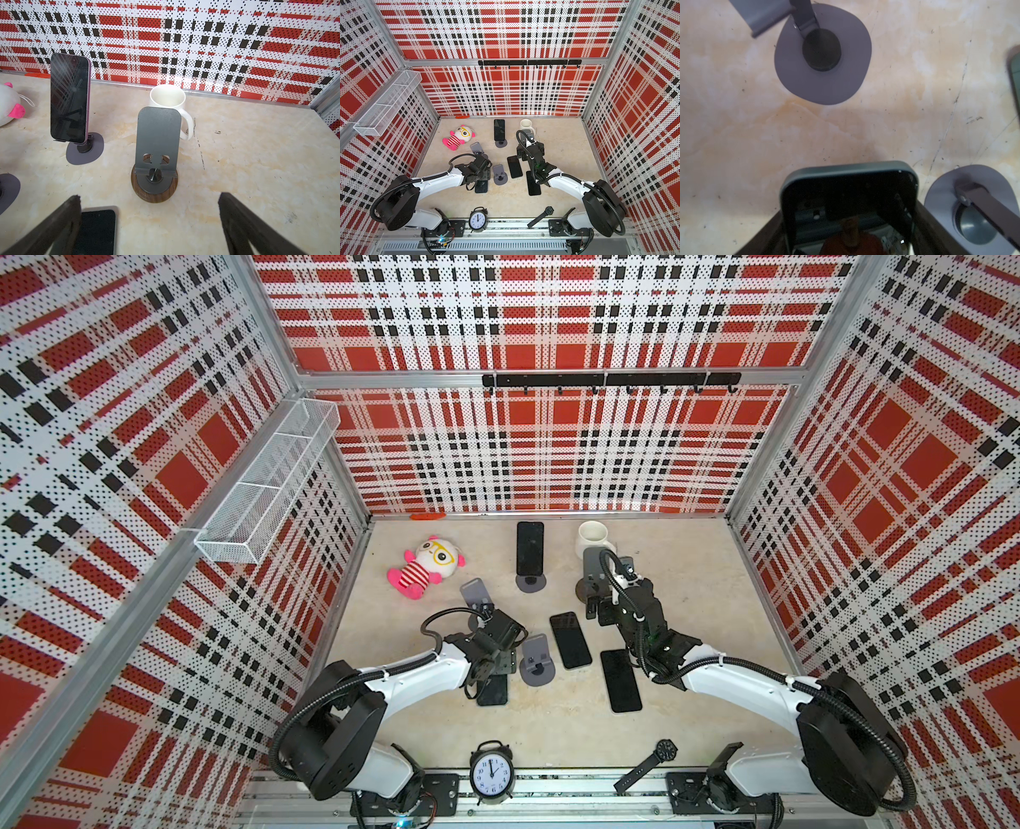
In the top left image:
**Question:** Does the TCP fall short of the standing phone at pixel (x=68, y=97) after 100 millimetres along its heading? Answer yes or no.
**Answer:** Yes.

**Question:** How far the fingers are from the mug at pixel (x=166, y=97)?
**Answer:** Approx. 29 centimetres.

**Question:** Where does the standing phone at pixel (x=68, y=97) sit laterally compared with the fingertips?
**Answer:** Left: 14 centimetres.

